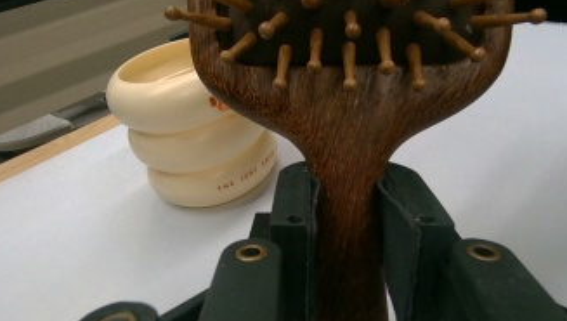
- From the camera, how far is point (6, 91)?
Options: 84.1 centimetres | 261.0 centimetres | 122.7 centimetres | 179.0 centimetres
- 122.7 centimetres
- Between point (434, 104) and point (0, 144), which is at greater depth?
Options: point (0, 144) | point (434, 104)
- point (0, 144)
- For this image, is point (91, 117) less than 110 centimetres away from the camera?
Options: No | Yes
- No
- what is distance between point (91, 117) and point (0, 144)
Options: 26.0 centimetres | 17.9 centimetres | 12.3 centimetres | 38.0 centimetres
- 38.0 centimetres
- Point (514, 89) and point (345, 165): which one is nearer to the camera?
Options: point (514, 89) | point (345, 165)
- point (345, 165)
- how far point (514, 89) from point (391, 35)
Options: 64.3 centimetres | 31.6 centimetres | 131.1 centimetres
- 31.6 centimetres
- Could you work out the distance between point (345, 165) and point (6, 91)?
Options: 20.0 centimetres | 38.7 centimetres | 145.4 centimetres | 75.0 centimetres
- 145.4 centimetres
